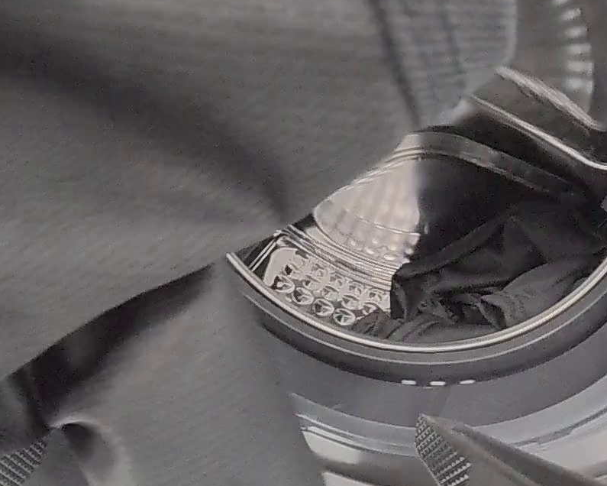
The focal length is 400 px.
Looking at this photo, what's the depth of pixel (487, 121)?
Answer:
About 38.7 cm.
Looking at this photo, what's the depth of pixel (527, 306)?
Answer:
About 26.7 cm.
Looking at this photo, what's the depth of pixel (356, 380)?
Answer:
About 28.2 cm.
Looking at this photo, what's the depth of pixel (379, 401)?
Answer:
About 26.0 cm.
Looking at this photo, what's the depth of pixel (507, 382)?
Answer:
About 23.1 cm.
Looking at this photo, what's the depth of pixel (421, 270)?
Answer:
About 42.5 cm.
